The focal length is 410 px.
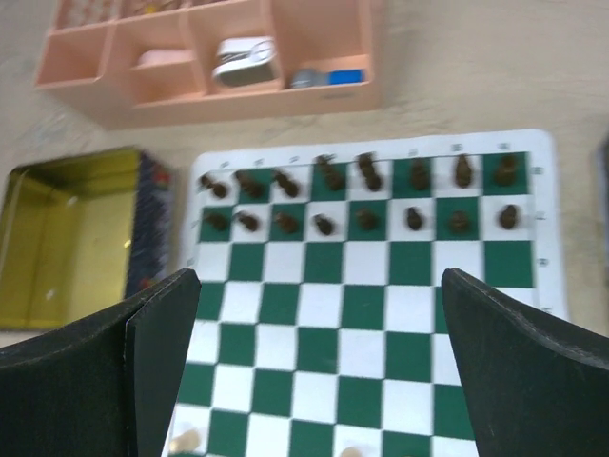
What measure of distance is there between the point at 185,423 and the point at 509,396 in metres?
0.334

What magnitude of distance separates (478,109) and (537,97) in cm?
4.7

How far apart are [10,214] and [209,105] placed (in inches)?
9.37

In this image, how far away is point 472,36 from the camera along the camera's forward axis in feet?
1.211

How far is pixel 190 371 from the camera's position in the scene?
1.216 ft

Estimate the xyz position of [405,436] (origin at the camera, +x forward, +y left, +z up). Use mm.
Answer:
(299, -75, -154)

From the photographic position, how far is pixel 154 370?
0.112m

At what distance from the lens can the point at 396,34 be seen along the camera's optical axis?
396mm

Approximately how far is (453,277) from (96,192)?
43.4 centimetres

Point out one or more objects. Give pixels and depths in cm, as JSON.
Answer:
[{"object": "board", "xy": [369, 306], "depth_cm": 33.3}]

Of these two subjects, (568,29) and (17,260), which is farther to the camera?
(17,260)

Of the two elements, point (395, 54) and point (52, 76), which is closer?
point (395, 54)

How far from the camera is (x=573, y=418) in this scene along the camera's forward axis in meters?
0.069

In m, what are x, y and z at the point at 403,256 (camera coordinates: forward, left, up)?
(0.335, -0.082, -0.023)

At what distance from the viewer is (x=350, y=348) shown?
1.080ft

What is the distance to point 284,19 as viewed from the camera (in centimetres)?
35.4

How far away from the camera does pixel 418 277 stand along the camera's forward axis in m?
0.327
